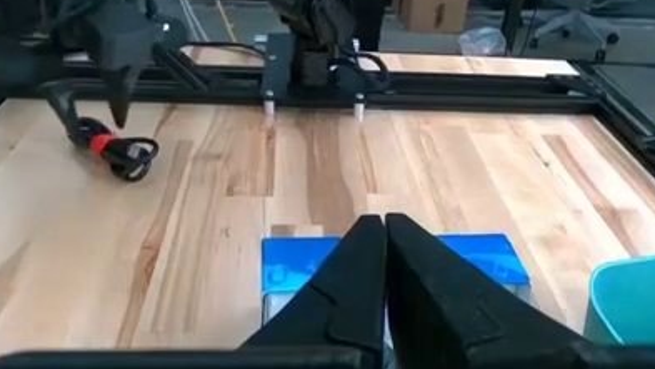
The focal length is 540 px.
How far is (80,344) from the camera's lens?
0.362 meters

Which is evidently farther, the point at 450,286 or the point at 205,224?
the point at 205,224

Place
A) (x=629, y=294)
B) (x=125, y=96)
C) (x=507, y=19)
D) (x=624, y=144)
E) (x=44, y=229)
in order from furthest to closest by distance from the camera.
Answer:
(x=507, y=19) → (x=624, y=144) → (x=125, y=96) → (x=44, y=229) → (x=629, y=294)

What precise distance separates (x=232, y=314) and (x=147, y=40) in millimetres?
216

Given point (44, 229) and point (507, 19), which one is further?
point (507, 19)

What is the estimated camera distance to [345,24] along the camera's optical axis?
1.975 feet

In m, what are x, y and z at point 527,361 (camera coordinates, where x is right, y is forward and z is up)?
(0.017, 0.045, -0.015)

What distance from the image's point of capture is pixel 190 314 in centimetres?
38.8

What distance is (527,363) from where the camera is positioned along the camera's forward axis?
45 mm

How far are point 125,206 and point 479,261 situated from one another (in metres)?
0.304

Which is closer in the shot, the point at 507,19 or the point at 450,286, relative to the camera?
the point at 450,286

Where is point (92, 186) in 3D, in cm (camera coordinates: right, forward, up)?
(-21.4, 49.7, -0.1)

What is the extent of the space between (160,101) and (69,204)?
0.201 m

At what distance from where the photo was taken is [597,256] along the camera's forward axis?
18.28 inches

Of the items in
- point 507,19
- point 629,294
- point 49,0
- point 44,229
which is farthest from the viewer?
point 507,19

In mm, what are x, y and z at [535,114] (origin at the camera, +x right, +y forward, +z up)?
(262, 671, 88)

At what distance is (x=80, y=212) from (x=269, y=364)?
0.478 meters

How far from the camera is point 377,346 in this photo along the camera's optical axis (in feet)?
0.202

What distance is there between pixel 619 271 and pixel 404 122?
33.1cm

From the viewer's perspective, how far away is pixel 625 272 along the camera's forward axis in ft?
1.136

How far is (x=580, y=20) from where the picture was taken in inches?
126.66

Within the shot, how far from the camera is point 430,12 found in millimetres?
3138

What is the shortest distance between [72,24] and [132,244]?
18.1 cm
